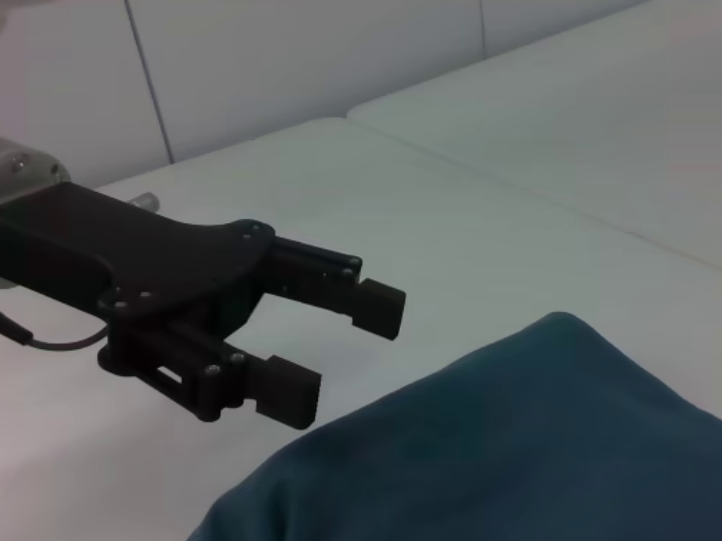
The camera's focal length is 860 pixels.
(1) Give me the depth of the spot at (338, 76). I need it in cm.
Solution: 95.2 centimetres
(2) For the spot at (576, 351) and the spot at (653, 216), whose distance to the camera is larger?
Solution: the spot at (653, 216)
(3) Looking at this photo, what's the depth of the spot at (460, 86) in cm?
Solution: 93.7 centimetres
(4) The spot at (460, 86) is how far from the spot at (576, 351) in cm?
Solution: 52.5 centimetres
(5) Q: distance between the spot at (338, 76) and the spot at (111, 115) in cm?
Solution: 24.5 centimetres
(6) Give me the depth of the spot at (406, 397). I need it in cm.
Solution: 46.4 centimetres
(7) If you measured straight from the spot at (653, 216) to the spot at (207, 73) with a ruler, what would you get in cm?
Solution: 48.7 centimetres
